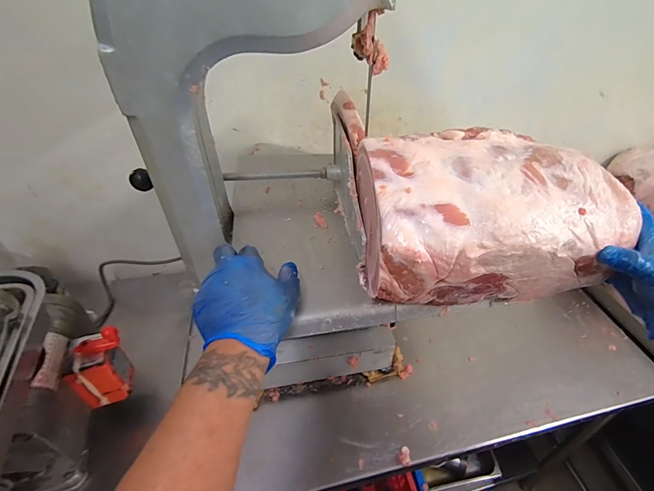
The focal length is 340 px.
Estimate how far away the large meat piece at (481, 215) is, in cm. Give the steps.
Opposite edges: (363, 230), (640, 208)
True size ≈ 33.2 cm
Size in pixels = √((640 − 363)² + (230 − 208)²) = 278 px
Distance from the camera = focal length × true size / size in pixels = 340 × 33.2 / 278 = 40.6 cm
